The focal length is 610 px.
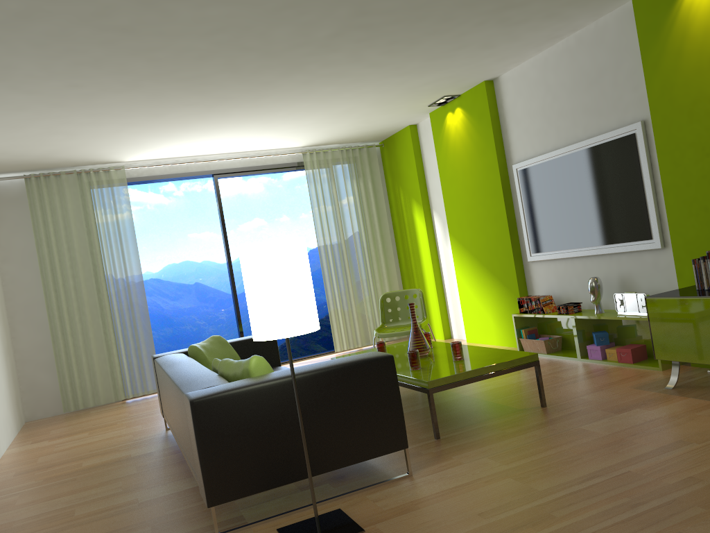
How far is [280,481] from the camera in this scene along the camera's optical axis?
2.82 metres

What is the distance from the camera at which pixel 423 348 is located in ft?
14.4

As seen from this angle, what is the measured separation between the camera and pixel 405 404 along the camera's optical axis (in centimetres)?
456

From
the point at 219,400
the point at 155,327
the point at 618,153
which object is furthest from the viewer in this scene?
the point at 155,327

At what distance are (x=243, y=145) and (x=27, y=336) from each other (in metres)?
3.12

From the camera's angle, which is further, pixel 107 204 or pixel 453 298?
pixel 453 298

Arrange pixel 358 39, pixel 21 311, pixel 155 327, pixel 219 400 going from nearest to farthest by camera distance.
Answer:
pixel 219 400 → pixel 358 39 → pixel 21 311 → pixel 155 327

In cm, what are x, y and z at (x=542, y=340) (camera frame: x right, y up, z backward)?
(170, -67, -556)

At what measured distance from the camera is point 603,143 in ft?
15.8

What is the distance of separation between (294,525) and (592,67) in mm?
4051

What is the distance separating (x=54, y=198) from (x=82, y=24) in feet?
12.2

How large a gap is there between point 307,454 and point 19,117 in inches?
149

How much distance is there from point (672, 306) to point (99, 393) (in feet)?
18.6

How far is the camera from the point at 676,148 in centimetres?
415

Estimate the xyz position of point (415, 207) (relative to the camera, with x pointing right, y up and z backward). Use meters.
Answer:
(0.75, 0.73, -7.60)

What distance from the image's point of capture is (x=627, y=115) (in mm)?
4595

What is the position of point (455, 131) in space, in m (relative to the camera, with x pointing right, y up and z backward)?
(1.07, 1.44, -6.55)

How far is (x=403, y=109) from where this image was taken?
658cm

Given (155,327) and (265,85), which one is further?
(155,327)

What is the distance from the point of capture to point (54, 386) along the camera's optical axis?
21.8 ft

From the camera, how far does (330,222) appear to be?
7.82 m

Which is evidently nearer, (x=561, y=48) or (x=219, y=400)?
(x=219, y=400)

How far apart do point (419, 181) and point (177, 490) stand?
493 cm
